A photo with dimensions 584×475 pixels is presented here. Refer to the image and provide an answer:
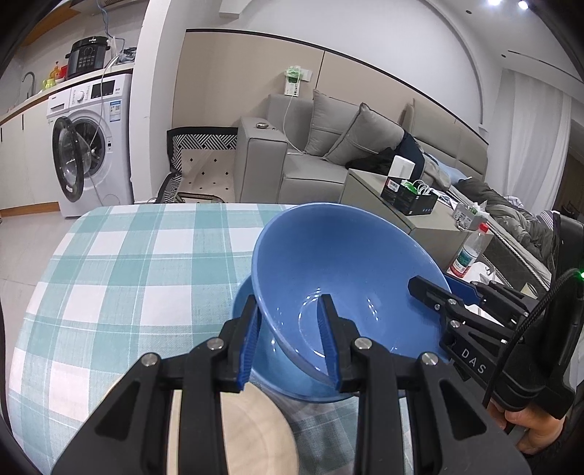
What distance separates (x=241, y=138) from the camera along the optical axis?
3.618 feet

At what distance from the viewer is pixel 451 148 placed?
73.53 inches

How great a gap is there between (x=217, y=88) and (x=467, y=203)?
2026mm

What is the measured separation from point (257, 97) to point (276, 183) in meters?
0.869

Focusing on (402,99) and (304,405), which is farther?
(402,99)

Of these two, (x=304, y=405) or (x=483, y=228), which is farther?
(x=483, y=228)

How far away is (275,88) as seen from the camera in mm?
1366

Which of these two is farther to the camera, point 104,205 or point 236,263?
point 104,205

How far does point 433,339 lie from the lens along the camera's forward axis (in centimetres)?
13.4

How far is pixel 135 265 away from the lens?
31.7 centimetres

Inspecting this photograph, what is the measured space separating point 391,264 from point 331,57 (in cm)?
181.0

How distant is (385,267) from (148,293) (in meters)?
0.324

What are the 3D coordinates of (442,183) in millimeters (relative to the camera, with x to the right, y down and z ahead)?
(1045, -408, 1239)

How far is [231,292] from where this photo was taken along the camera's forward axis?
0.328 m

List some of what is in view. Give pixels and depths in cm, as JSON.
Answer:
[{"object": "beige plate", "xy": [234, 431], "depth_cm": 16.2}, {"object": "checked worktop", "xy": [120, 263], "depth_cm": 31.1}]

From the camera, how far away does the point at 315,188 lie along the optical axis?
3.588 feet

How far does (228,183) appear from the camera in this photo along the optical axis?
5.443ft

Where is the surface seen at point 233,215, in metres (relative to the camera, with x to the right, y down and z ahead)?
(-0.131, -0.062, 0.498)
